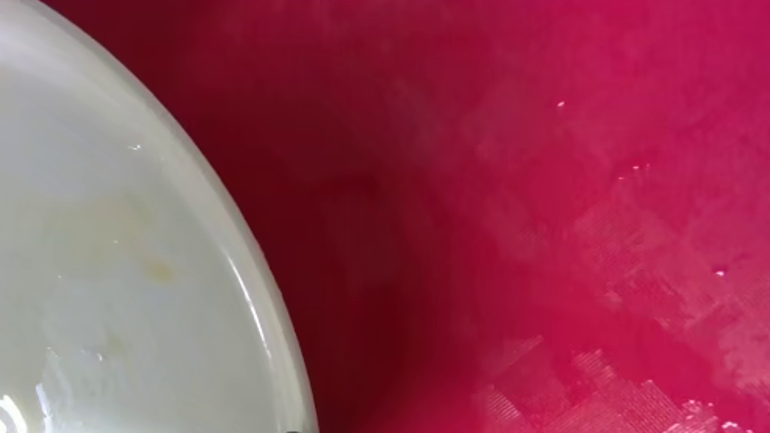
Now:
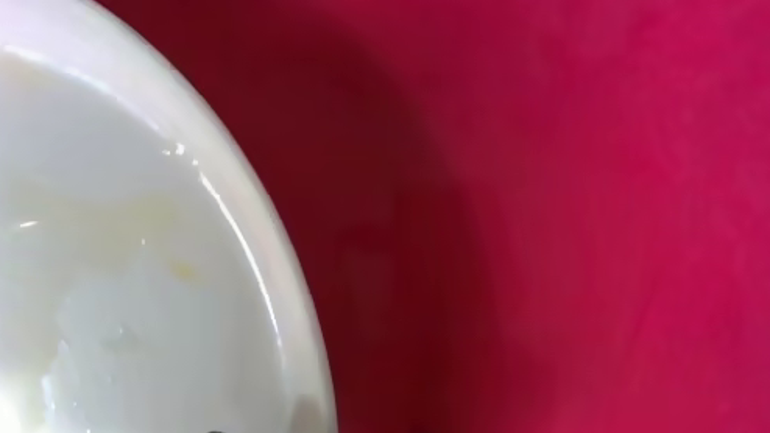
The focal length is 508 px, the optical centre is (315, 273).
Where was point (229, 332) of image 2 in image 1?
out of view
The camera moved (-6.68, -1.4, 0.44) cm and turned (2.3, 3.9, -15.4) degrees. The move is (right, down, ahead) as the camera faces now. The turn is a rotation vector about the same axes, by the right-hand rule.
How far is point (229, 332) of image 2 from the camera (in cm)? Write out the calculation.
Match in image 1: out of view, so can't triangulate
Estimated depth ≈ 10.3 cm
